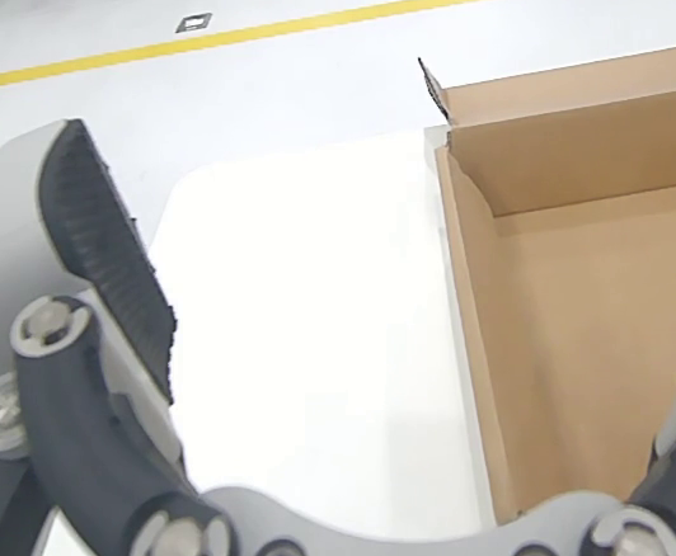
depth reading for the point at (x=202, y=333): 16 inches
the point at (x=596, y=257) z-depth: 14 inches
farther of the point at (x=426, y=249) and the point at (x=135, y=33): the point at (x=135, y=33)
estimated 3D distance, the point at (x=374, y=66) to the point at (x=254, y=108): 15 inches
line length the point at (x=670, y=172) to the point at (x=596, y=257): 3 inches
